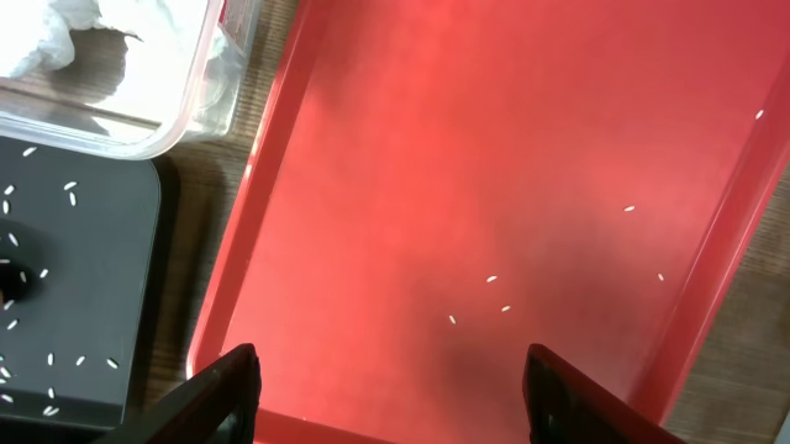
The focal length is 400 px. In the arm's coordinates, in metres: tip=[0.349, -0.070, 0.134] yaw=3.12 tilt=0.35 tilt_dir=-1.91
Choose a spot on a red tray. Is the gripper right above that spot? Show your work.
Red tray: pixel (482, 121)
Where the gripper would land: (366, 250)
Gap right in the picture ~ 0.067 m
Gap up in the picture ~ 0.076 m
Picture right, in the arm's axes = (cos(yaw), sin(yaw)) = (cos(3.12), sin(3.12)) = (-1.000, 0.022)
Picture up, in the arm's axes = (-sin(yaw), cos(yaw)) = (-0.022, -1.000)
Move = gap right * picture right + gap up * picture up = 0.067 * (-1.000, 0.022) + 0.076 * (-0.022, -1.000) = (-0.069, -0.075) m
Target = tip + move = (0.349, -0.070) + (-0.069, -0.075) = (0.280, -0.145) m
Length of the move = sqrt((-0.069)**2 + (-0.075)**2) = 0.102 m
Lined up (within 0.02 m)? 0.102 >= 0.02, so no
